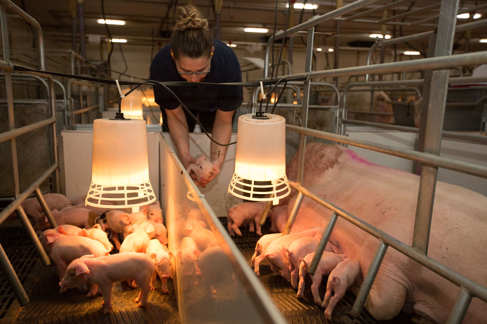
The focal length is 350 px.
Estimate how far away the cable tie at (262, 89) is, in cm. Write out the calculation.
Endpoints: (259, 81), (264, 98)
True size ≈ 6.9 cm
Size in the image = √((264 - 259)² + (98 - 81)²) = 18 px
Distance = focal length × true size / size in the image = 350 × 6.9 / 18 = 134.2 cm
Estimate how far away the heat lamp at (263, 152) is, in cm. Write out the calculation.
Endpoints: (259, 111), (259, 201)
True size ≈ 34.2 cm
Size in the image = 201 - 111 = 90 px
Distance = focal length × true size / size in the image = 350 × 34.2 / 90 = 133.0 cm
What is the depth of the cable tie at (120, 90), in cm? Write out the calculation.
Endpoints: (115, 79), (123, 98)
True size ≈ 7.2 cm
Size in the image = √((123 - 115)² + (98 - 79)²) = 21 px
Distance = focal length × true size / size in the image = 350 × 7.2 / 21 = 120.0 cm
